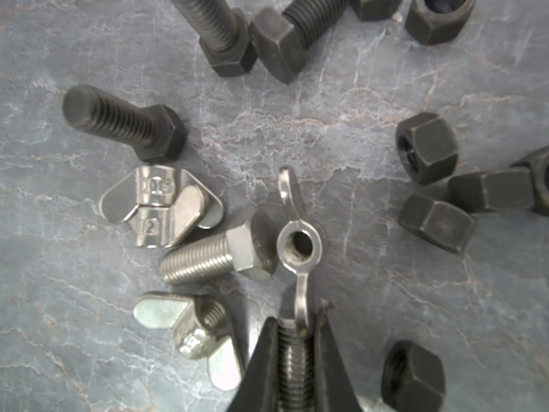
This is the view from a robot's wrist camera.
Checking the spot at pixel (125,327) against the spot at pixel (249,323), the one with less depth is the spot at pixel (249,323).
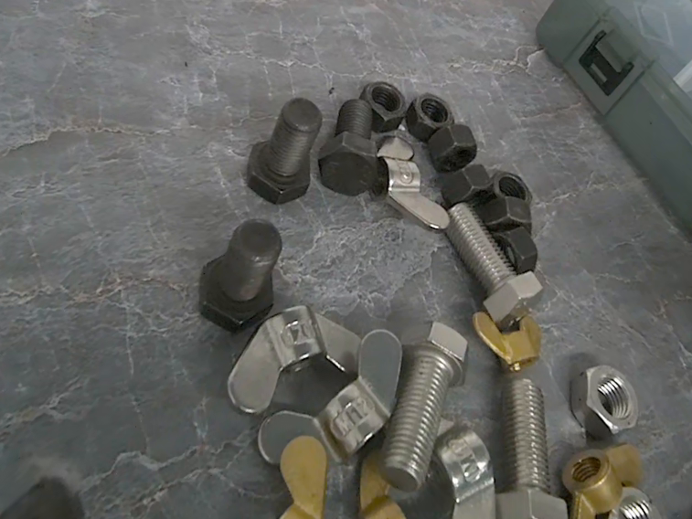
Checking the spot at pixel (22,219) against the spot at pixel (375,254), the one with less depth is the spot at pixel (22,219).
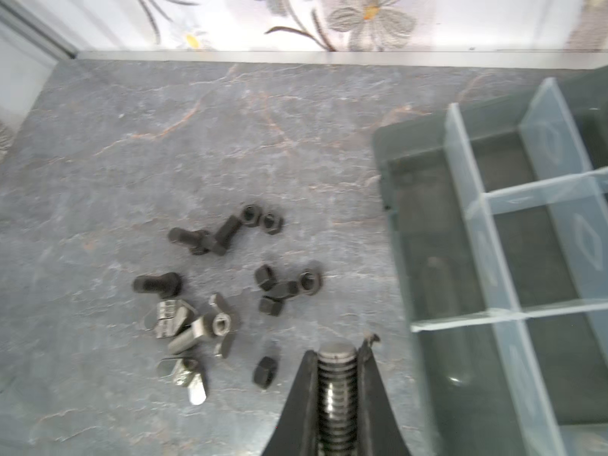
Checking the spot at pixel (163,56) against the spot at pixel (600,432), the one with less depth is the spot at pixel (600,432).
